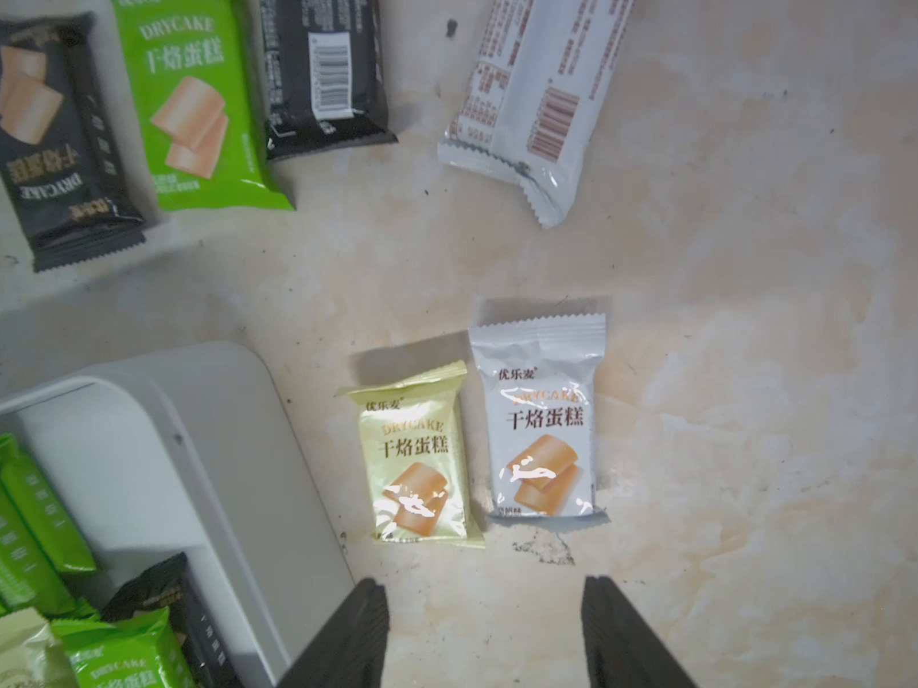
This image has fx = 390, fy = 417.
Distance from the jaw tips to the white packet along the approach axis? Reply in plain English. -> Around 9.6 cm to go.
By how much, and which way, is the white packet off to the side of the gripper? Reply in plain English. -> Something like 1.5 cm right.
In the camera's picture, would you move the gripper up or down to point at the white packet? Reply in plain English. -> Go up to aim at the white packet.
